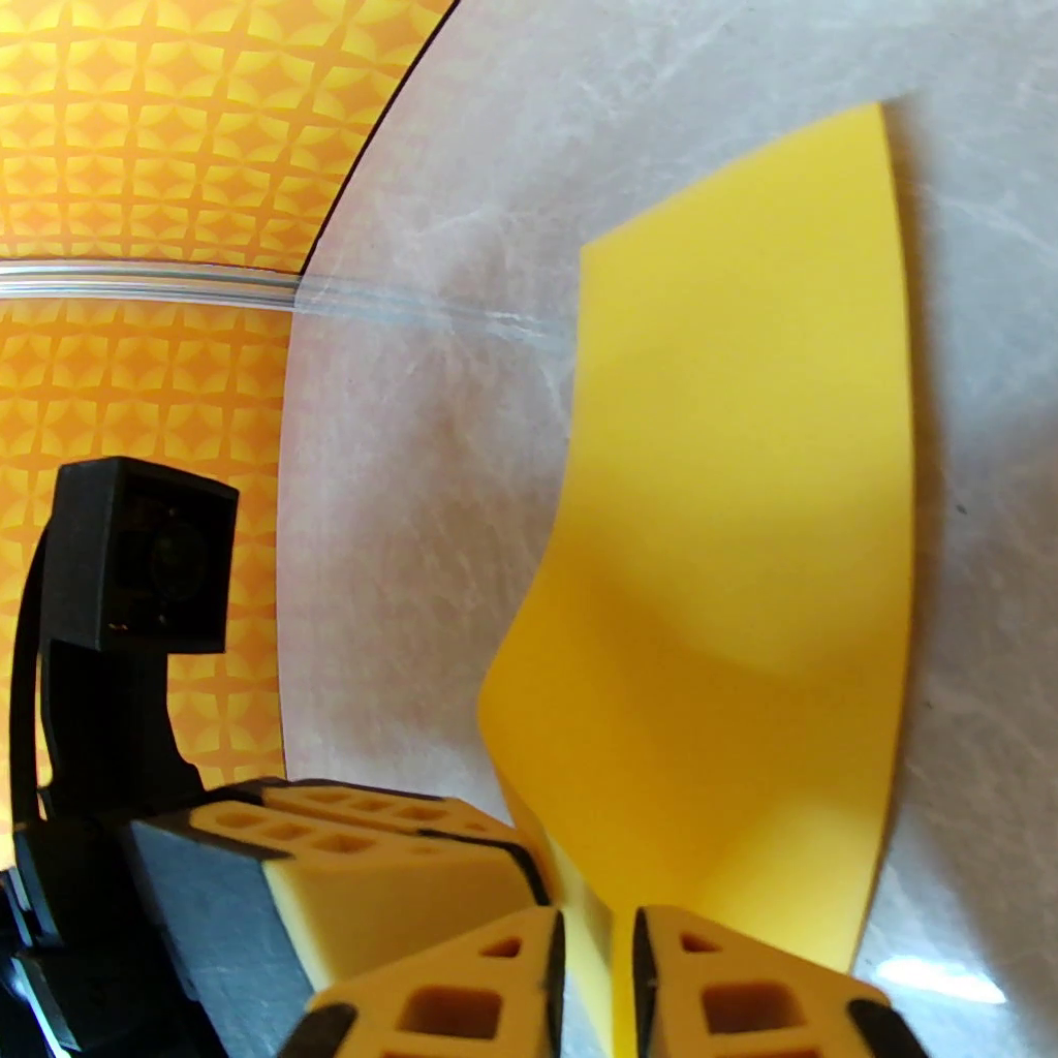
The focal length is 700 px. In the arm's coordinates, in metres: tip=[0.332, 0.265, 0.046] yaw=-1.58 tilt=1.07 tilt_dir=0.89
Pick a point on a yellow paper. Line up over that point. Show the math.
Yellow paper: pixel (691, 695)
Spot straight below the gripper: (789, 850)
Error right in the image: about -0.025 m
Error up in the image: about 0.028 m
Image right, in the arm's axes = (cos(yaw), sin(yaw)) = (cos(-1.58), sin(-1.58)) = (-0.009, -1.000)
Image up, in the arm's axes = (-sin(yaw), cos(yaw)) = (1.000, -0.009)
Move = error right * image right + error up * image up = -0.025 * (-0.009, -1.000) + 0.028 * (1.000, -0.009) = (0.028, 0.025) m
New position = tip + move = (0.332, 0.265) + (0.028, 0.025) = (0.360, 0.290) m
Distance to move = sqrt(0.028^2 + 0.025^2) = 0.038 m
Lined up before moving (within 0.02 m)? 0.038 >= 0.02, so no
